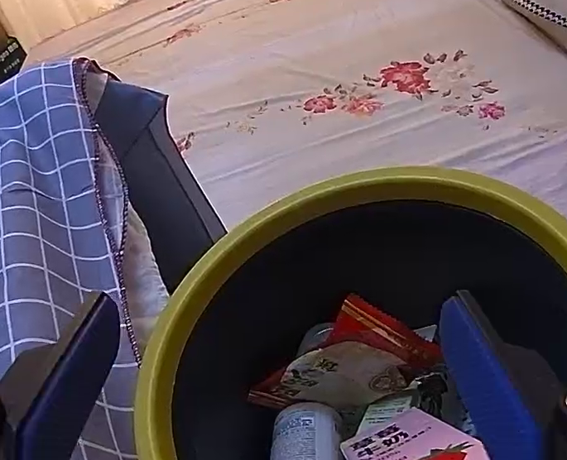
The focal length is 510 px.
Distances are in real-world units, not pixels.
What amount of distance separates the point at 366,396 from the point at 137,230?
19.1 centimetres

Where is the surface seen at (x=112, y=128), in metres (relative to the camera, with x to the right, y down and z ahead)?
(-0.159, -0.092, 0.449)

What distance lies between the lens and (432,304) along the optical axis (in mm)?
313

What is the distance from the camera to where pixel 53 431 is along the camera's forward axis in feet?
0.255

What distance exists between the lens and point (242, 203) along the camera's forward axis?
1.004 m

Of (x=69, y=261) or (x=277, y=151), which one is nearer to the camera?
(x=69, y=261)

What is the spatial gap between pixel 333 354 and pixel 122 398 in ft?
0.380

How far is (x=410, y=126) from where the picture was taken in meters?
1.001

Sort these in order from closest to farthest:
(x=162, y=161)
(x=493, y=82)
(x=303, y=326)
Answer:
(x=303, y=326)
(x=162, y=161)
(x=493, y=82)

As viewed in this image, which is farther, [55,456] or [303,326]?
[303,326]

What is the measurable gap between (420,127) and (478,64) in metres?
0.248

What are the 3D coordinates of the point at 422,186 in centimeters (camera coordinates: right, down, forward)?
(7.6, -2.3, 27.0)

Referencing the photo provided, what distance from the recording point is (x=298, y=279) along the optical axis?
30.7cm

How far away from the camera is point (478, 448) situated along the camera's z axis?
0.175m

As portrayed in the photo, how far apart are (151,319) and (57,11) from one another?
2.695 metres

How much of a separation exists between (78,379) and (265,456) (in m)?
0.256

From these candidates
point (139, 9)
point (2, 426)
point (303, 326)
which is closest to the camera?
point (2, 426)

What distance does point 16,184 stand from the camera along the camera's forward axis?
12.28 inches

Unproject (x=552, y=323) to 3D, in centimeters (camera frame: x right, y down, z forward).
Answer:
(13.8, 5.2, 23.6)

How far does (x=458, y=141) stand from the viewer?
929mm

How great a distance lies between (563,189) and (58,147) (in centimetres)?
77.2

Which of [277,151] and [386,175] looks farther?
[277,151]

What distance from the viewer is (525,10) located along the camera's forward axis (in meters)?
1.035
